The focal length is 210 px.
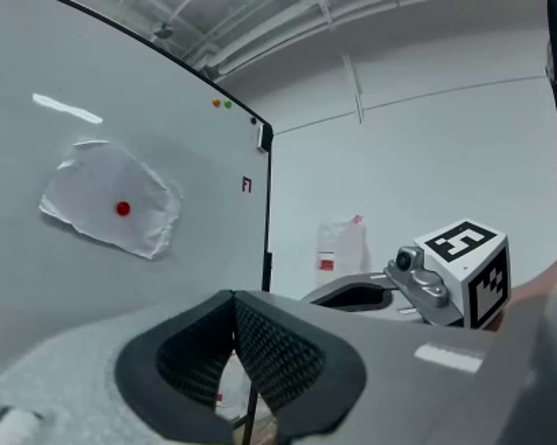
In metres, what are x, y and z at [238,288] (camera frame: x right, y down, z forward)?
(-0.132, 0.232, 0.708)

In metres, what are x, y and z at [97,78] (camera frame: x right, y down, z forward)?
(-0.412, -0.333, 0.292)

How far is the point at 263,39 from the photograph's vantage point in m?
1.394

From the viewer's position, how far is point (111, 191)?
0.355 metres

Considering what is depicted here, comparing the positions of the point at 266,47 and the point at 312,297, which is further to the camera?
the point at 266,47

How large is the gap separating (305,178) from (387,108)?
2.598ft

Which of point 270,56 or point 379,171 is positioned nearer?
point 379,171

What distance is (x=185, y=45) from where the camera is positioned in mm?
1738

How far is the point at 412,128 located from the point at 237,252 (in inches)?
53.90

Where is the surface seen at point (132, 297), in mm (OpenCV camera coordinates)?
(-326, 188, 395)

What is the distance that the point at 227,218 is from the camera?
670mm

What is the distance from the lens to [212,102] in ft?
2.007

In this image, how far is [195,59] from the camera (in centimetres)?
170.2

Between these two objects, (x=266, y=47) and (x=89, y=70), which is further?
(x=266, y=47)

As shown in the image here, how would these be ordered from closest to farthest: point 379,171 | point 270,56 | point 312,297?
point 312,297 < point 379,171 < point 270,56

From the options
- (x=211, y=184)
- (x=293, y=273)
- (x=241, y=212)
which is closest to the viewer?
(x=211, y=184)

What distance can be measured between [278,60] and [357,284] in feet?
7.974

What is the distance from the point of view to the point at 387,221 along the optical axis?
1238 millimetres

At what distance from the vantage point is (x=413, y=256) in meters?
0.195

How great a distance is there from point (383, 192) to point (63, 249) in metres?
1.490

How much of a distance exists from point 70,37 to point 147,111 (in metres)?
0.285

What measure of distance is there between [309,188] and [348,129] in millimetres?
527

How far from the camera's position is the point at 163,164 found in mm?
466
